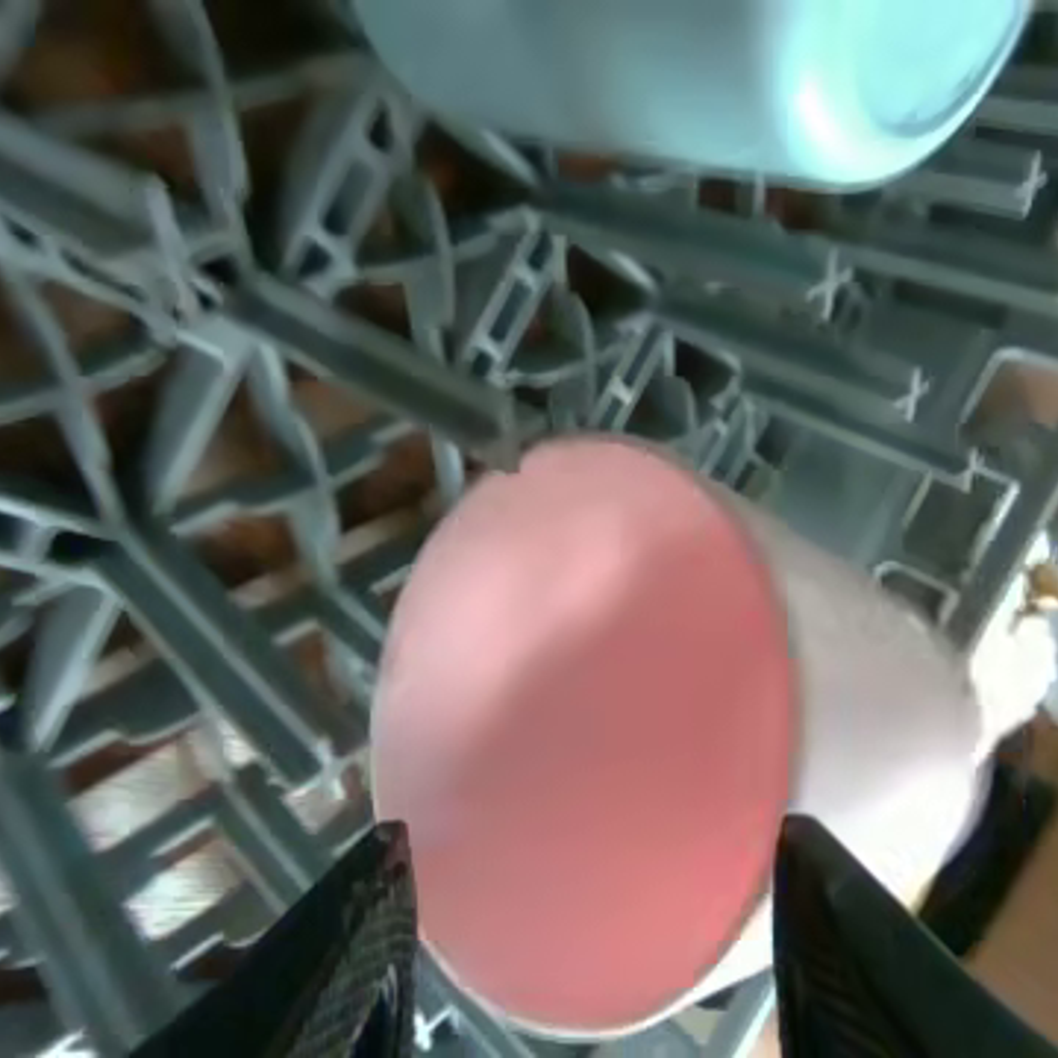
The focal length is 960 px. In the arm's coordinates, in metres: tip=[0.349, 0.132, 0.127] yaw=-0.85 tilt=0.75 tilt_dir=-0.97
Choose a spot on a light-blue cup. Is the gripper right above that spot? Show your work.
Light-blue cup: at (686, 72)
Where the gripper would land: (124, 441)
Gap right in the image ≈ 0.051 m
Gap up in the image ≈ 0.067 m
Image right, in the arm's axes = (cos(yaw), sin(yaw)) = (cos(-0.85), sin(-0.85)) = (0.660, -0.751)
Image up, in the arm's axes = (-sin(yaw), cos(yaw)) = (0.751, 0.660)
Move = gap right × image right + gap up × image up = 0.051 × (0.660, -0.751) + 0.067 × (0.751, 0.660) = (0.084, 0.006) m
New position = tip + move = (0.349, 0.132) + (0.084, 0.006) = (0.433, 0.138) m
Length of the move = √(0.084² + 0.006²) = 0.084 m
Lined up (within 0.02 m)? 0.084 ≥ 0.02, so no
